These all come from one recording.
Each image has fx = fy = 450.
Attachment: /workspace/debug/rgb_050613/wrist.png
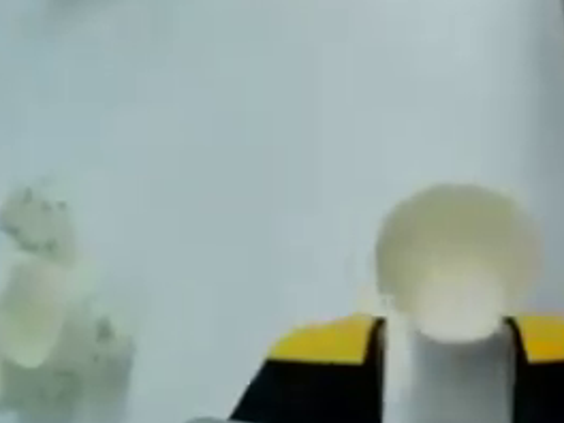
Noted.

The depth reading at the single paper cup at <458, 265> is 0.18 meters.
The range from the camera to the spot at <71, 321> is 0.32 meters.
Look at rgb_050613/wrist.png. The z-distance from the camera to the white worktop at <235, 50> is 0.42 meters.
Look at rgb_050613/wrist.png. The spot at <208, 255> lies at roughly 0.33 meters from the camera.
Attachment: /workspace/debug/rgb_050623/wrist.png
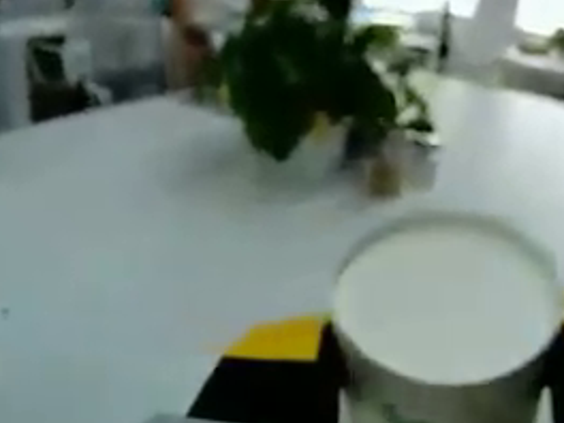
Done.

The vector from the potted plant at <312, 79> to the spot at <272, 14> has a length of 0.17 meters.
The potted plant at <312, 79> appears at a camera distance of 0.66 meters.
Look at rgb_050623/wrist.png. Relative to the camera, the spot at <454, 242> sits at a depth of 0.11 meters.
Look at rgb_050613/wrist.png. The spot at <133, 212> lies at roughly 0.37 meters from the camera.
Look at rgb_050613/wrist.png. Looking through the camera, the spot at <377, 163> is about 0.32 meters away.
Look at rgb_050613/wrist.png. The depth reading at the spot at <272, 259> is 0.31 meters.
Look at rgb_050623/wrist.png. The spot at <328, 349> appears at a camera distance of 0.11 meters.
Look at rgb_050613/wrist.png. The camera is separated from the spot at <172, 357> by 0.31 meters.
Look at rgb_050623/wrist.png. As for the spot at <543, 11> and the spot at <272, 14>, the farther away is the spot at <543, 11>.
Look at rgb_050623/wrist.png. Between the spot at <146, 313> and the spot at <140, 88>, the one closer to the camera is the spot at <146, 313>.
